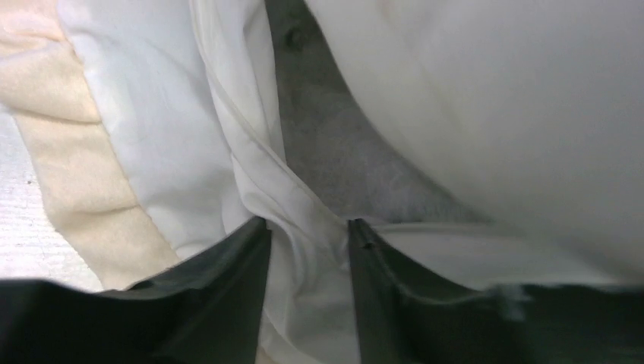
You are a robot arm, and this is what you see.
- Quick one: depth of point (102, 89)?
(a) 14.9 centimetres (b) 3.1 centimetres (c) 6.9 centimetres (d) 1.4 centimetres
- (a)
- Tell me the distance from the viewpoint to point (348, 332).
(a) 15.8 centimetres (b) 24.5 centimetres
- (a)
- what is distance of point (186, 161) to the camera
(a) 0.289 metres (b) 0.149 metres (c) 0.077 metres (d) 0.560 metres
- (b)
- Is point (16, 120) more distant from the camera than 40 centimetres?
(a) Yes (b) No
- (b)
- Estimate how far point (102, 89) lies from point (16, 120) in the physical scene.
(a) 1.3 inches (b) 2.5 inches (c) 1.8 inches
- (c)
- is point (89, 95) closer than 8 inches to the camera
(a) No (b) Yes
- (b)
